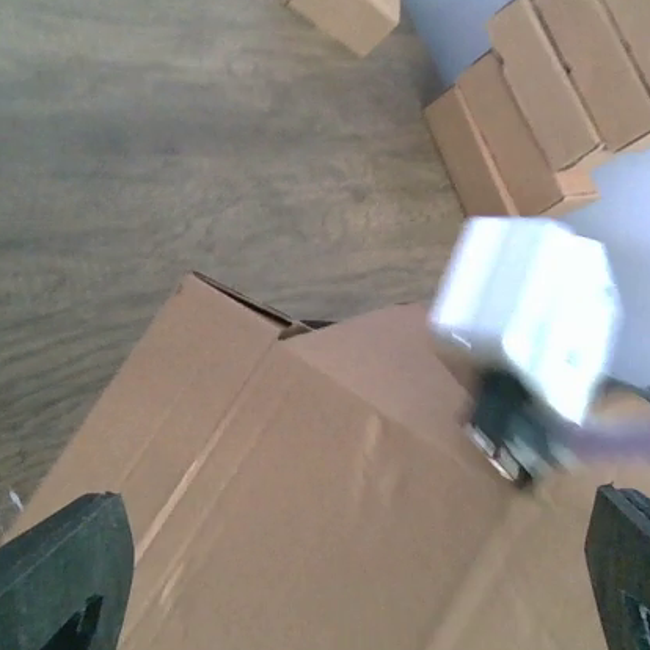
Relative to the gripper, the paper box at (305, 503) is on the left.
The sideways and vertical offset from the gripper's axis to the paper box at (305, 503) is 1.5 cm left and 5.5 cm down.
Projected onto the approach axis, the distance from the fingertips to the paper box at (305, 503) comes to 6.4 cm.
